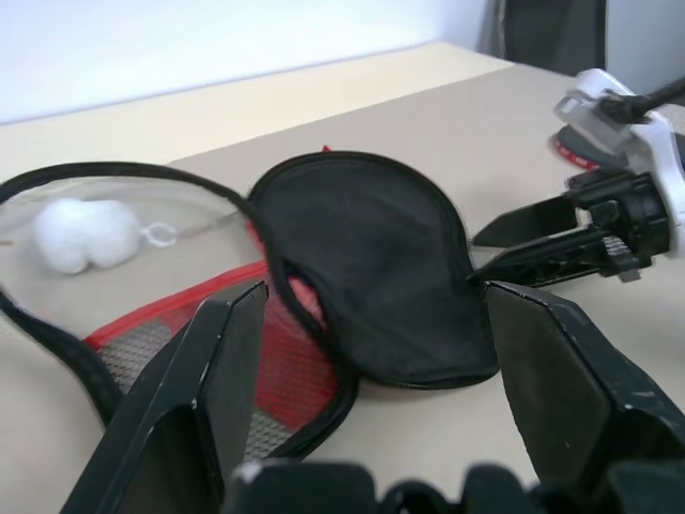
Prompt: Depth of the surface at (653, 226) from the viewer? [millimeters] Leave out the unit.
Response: 231

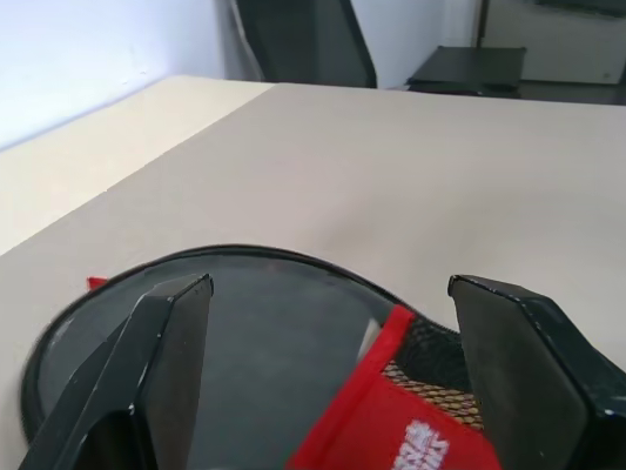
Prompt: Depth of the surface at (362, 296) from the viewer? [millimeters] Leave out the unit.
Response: 262

